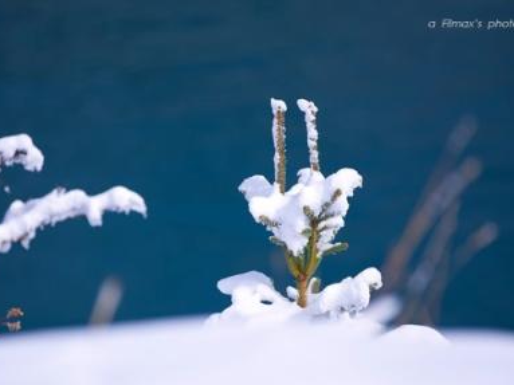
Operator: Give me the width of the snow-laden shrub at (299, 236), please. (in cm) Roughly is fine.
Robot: 20 centimetres wide.
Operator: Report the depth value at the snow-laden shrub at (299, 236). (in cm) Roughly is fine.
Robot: About 155 centimetres from the camera.
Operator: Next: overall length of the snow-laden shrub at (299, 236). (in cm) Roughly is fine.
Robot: Roughly 30 centimetres at its longest.
